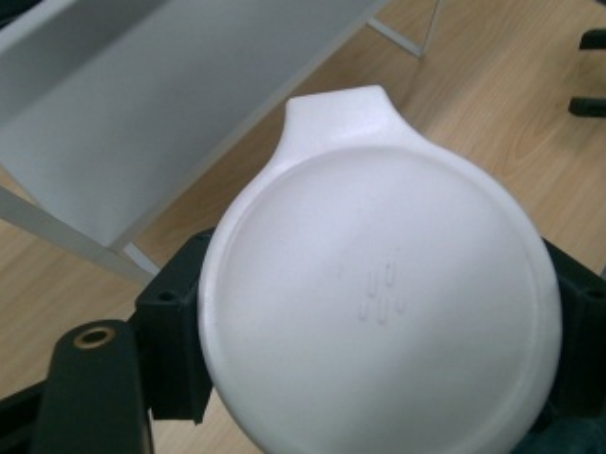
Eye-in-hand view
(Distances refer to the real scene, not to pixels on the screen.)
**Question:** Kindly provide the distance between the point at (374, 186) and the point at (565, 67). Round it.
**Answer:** The distance is about 71 centimetres.

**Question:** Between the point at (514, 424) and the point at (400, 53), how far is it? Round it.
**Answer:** About 65 centimetres, straight-line.

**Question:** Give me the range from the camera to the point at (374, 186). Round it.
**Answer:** About 8 centimetres from the camera.

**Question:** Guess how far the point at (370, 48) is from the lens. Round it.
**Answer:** 64 centimetres.

